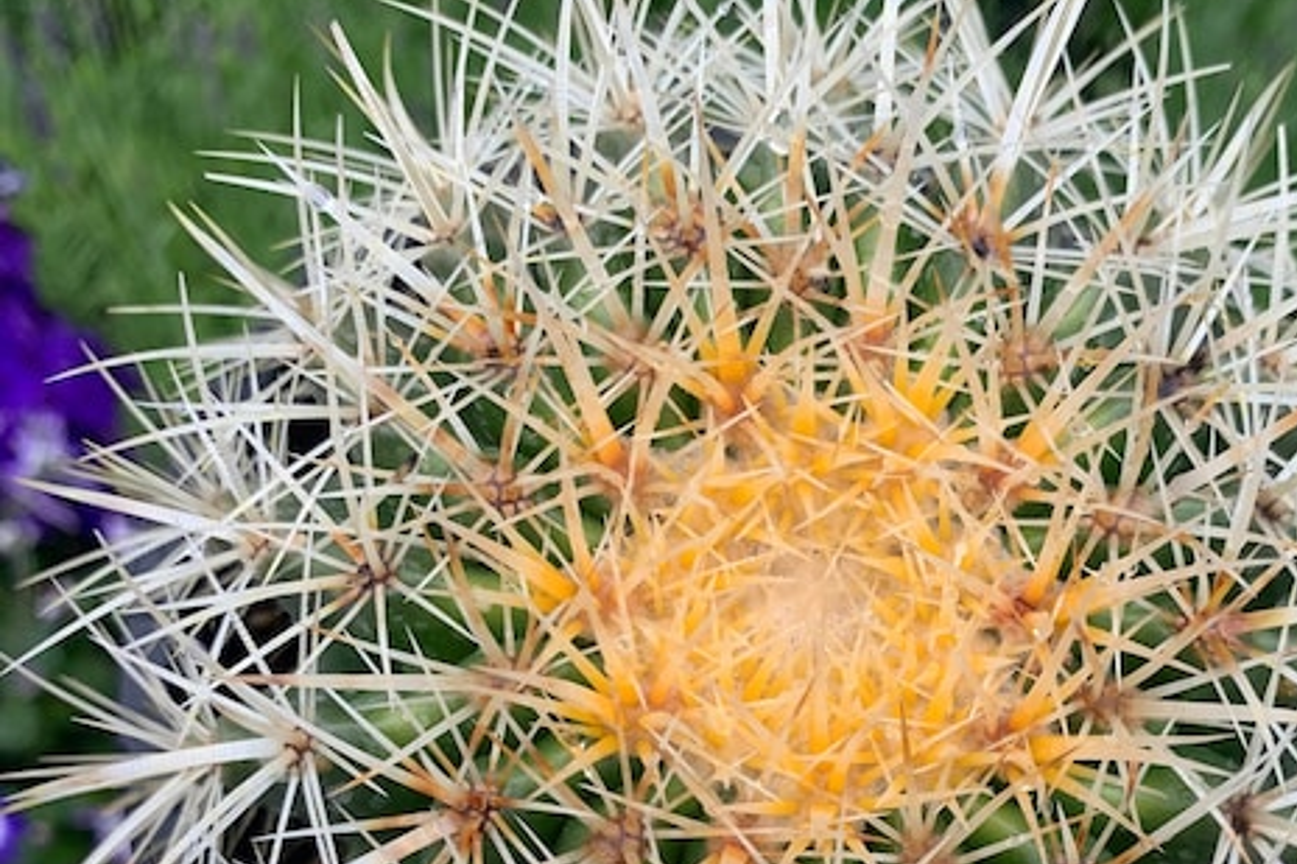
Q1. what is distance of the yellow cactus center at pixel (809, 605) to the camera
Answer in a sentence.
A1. The camera sees the yellow cactus center at pixel (809, 605) at a depth of 0.370 meters.

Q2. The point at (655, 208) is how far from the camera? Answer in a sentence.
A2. Seen from the camera, the point at (655, 208) lies at a depth of 0.403 meters.

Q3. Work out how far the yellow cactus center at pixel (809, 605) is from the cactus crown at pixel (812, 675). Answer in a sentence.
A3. As the crow flies, the yellow cactus center at pixel (809, 605) to the cactus crown at pixel (812, 675) is 0.011 meters.

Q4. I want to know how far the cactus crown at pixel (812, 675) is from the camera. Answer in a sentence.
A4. In this image, the depth of the cactus crown at pixel (812, 675) is roughly 0.365 meters.

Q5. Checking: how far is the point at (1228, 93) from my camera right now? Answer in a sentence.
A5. From the lens, the point at (1228, 93) is about 0.649 meters away.

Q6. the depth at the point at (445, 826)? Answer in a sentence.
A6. Seen from the camera, the point at (445, 826) lies at a depth of 0.365 meters.

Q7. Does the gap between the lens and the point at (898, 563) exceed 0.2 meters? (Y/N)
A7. Y

